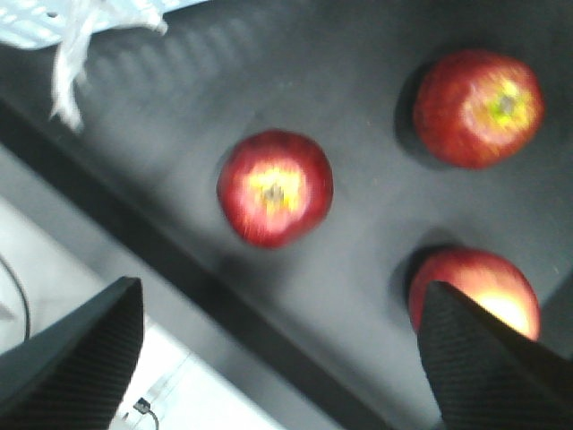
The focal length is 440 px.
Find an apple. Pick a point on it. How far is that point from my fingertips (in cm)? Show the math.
Where the fingertips would meet: at (289, 310), depth: about 12.0 cm
Apple: at (478, 107), depth: about 26.3 cm
Forward = object depth - fingertip depth = 26.3 - 12.0 = 14.3 cm
Right of the fingertips: about 11.0 cm
Down from the fingertips: about -8.4 cm
Distance = sqrt(forward^2 + right^2 + down^2) = sqrt(14.3^2 + 11.0^2 + (-8.4)^2) = 19.9 cm
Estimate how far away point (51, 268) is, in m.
0.33
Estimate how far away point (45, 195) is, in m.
0.28
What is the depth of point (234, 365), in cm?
29.1
